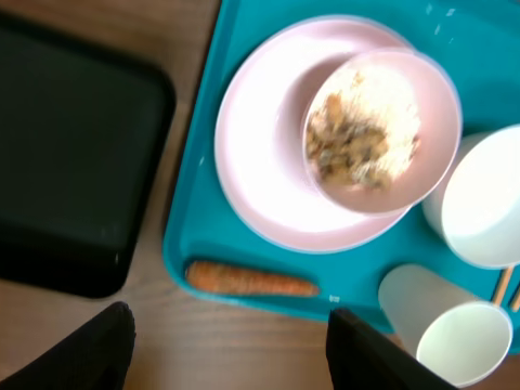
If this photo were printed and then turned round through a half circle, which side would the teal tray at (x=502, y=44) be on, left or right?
left
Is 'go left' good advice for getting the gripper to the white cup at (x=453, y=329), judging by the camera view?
no
